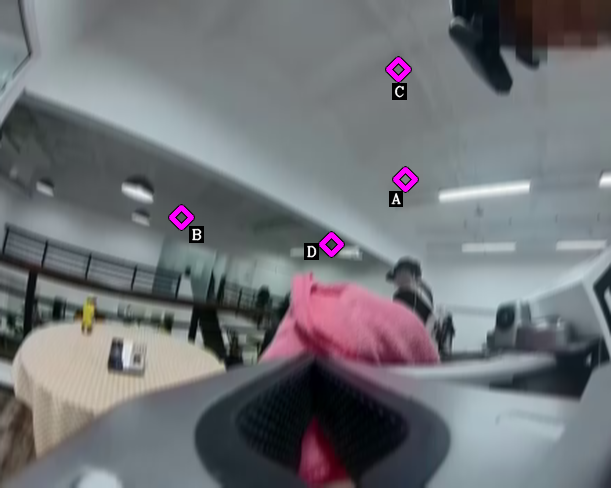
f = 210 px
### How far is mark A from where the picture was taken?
I'd say 13.2 feet.

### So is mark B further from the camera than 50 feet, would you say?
No.

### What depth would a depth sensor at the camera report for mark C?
6.9 feet or so.

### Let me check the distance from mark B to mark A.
Around 23.7 feet, point to point.

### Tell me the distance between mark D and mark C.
Roughly 20.8 feet in a straight line.

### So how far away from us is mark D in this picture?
About 26.4 feet from the camera.

